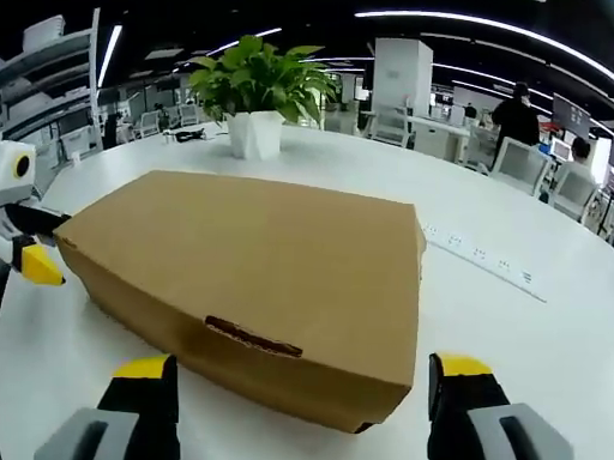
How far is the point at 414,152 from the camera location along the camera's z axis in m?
0.818

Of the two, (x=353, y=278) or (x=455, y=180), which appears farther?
(x=455, y=180)

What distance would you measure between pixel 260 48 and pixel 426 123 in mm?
2692

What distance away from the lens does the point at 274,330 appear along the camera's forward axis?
0.276 ft

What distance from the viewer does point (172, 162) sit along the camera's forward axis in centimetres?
66.9

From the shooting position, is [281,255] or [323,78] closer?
[281,255]

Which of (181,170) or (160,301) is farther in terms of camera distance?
(181,170)

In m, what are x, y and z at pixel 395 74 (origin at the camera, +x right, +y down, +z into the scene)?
(1.845, -3.294, 4.357)

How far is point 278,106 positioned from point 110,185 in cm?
49.9

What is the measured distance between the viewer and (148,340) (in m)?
0.160

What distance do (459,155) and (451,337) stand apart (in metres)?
3.234

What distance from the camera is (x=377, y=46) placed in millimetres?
4247

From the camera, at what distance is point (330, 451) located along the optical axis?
10.8cm

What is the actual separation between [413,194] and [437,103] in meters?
5.988

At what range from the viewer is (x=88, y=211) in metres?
0.177

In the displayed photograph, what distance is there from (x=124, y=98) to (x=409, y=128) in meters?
6.328

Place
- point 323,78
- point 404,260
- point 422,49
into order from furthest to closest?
point 422,49 → point 323,78 → point 404,260

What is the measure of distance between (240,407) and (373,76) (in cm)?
597.9

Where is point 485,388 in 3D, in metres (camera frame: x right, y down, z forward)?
(0.063, 0.054, 0.058)

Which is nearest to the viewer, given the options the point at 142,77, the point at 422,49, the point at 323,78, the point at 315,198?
the point at 315,198

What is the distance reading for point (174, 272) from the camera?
10.9 cm

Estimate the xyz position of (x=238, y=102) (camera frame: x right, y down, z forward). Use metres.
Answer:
(-0.164, -0.312, 0.541)

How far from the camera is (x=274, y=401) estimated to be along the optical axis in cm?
12.3
